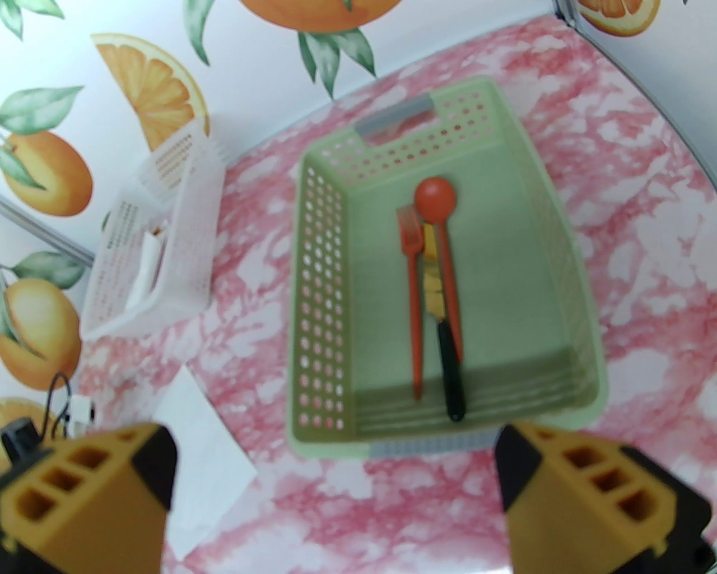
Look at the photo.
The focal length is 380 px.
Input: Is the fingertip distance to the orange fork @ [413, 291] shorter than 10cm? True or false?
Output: False.
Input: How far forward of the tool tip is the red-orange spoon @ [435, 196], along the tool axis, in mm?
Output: 274mm.
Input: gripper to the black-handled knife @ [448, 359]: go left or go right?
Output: I'd say right.
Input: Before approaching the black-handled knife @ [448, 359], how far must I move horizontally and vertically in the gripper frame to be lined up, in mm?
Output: It's 85mm to the right and 103mm down in the gripper's frame.
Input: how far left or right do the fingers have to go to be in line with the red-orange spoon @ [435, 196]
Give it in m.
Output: It comes to 0.090m to the right.
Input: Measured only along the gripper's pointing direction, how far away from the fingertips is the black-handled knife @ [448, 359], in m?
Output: 0.157m more.
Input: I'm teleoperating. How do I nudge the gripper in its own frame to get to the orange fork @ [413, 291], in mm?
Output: In the end effector's own frame, reaching the orange fork @ [413, 291] takes a move of 65mm to the right, 79mm down and 220mm forward.
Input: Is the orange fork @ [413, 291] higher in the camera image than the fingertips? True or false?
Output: True.
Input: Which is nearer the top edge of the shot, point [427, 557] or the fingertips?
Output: The fingertips are nearer the top of the shot than point [427, 557].
